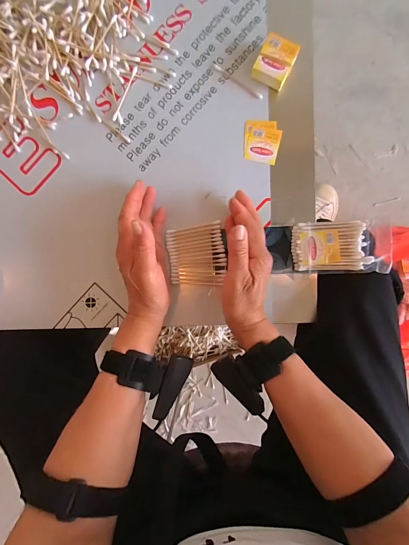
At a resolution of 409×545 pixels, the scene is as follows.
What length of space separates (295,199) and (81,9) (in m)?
0.347

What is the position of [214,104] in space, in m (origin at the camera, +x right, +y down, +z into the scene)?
(0.013, -0.214, 0.372)

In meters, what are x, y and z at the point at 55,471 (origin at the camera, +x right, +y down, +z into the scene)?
(-0.128, 0.171, 0.252)

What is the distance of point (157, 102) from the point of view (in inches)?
14.72

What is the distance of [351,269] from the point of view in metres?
0.352

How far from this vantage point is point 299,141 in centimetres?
36.6

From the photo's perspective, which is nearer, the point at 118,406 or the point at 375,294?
the point at 118,406

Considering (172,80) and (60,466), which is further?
(172,80)

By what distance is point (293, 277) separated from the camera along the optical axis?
1.221 ft

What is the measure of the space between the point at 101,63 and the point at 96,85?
24mm

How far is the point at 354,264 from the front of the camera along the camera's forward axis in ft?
1.144

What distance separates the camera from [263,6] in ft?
1.191

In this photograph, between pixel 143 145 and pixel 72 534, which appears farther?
pixel 143 145

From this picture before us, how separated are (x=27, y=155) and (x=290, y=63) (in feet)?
1.133

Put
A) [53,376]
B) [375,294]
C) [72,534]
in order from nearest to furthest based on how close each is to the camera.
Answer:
[72,534] < [375,294] < [53,376]

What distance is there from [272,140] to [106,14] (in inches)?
9.98

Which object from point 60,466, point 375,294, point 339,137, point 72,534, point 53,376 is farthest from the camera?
point 339,137

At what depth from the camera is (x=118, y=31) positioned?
0.361 meters

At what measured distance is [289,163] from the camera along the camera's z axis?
370 mm

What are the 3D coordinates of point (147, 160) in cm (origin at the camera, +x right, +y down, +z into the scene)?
(-7.3, -14.4, 37.7)

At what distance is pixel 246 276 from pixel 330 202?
1.914ft

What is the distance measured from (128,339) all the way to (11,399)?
201mm

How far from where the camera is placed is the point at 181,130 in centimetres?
37.5
